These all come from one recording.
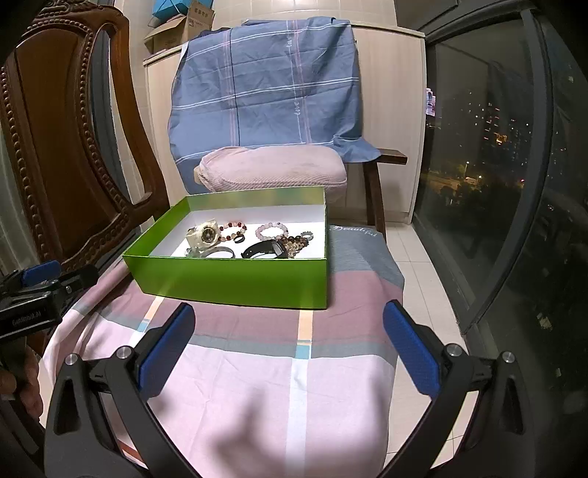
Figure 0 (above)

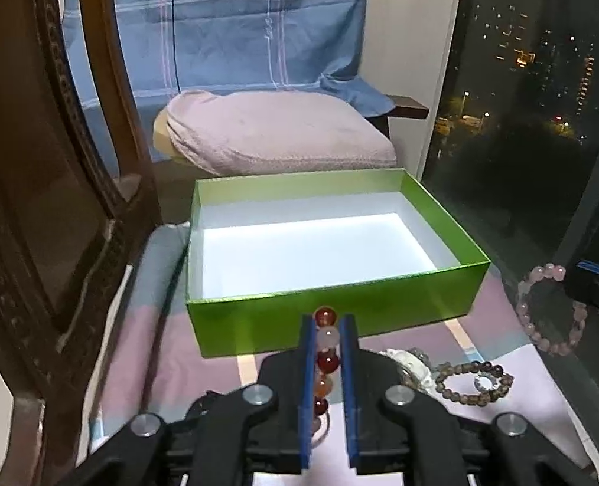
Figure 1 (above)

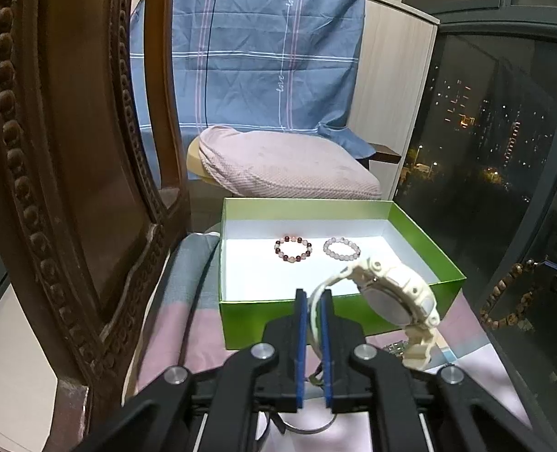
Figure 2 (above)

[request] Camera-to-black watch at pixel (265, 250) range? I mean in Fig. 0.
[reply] ~338 millimetres
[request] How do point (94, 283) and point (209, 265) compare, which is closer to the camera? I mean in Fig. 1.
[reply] point (94, 283)
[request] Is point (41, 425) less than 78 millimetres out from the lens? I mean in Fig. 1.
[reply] no
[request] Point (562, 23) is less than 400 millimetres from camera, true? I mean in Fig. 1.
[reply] no
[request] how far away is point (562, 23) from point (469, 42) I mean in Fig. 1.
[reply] ~443 millimetres
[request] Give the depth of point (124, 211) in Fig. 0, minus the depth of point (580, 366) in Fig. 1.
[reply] -351 millimetres
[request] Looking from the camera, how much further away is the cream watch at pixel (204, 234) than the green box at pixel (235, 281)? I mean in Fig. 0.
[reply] ~124 millimetres
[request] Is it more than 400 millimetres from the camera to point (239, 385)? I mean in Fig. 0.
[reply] no
